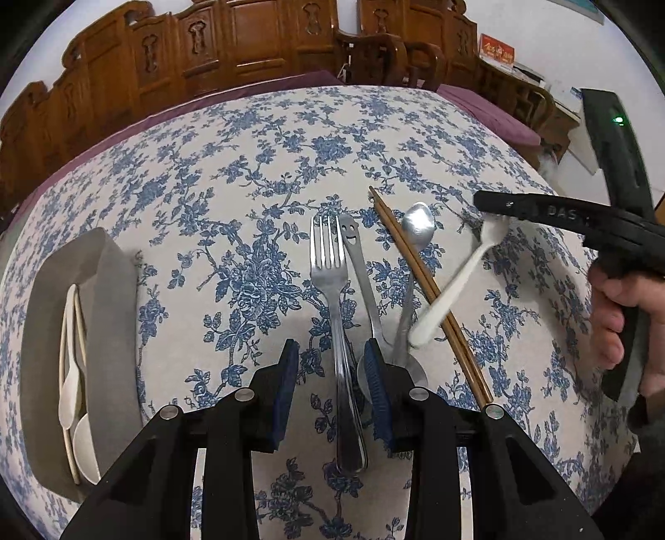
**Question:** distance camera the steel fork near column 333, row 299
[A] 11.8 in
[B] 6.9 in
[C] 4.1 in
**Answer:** [B]

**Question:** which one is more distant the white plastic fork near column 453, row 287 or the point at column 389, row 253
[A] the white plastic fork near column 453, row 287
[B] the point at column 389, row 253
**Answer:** [B]

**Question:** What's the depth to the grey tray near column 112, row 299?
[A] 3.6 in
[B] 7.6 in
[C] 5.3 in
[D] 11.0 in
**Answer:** [C]

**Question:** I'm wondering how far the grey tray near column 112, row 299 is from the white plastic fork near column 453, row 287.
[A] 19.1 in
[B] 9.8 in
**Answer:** [B]

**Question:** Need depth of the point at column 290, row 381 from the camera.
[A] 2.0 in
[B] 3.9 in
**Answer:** [B]

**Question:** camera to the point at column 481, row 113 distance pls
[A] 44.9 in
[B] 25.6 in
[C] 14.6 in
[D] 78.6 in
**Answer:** [B]

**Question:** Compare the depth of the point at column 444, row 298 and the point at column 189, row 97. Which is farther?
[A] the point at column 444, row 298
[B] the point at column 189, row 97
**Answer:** [B]

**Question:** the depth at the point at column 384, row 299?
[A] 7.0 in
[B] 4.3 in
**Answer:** [A]

